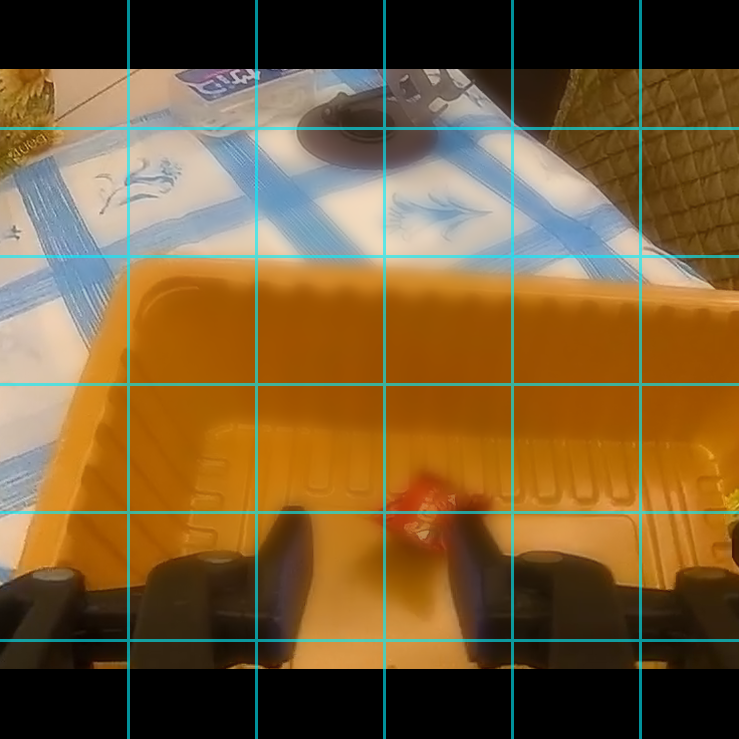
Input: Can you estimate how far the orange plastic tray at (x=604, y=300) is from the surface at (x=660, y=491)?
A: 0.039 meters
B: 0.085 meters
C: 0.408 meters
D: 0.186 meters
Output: B: 0.085 meters
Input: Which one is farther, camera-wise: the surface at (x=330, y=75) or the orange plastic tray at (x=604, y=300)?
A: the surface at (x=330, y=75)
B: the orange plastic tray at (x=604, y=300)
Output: A: the surface at (x=330, y=75)
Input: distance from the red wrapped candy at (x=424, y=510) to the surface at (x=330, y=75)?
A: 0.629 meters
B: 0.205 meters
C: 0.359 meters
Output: C: 0.359 meters
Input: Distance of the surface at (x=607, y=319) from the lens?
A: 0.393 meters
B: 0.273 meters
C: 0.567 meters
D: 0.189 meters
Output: B: 0.273 meters
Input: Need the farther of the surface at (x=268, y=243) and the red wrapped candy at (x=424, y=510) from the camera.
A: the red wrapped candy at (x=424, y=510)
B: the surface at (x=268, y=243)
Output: B: the surface at (x=268, y=243)
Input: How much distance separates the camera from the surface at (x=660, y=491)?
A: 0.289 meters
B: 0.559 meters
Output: A: 0.289 meters
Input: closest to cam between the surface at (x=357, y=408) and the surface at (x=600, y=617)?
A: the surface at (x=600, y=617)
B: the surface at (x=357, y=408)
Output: A: the surface at (x=600, y=617)
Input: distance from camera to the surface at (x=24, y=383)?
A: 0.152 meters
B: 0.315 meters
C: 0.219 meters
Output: B: 0.315 meters
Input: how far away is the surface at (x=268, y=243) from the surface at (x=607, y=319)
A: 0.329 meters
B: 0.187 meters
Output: B: 0.187 meters
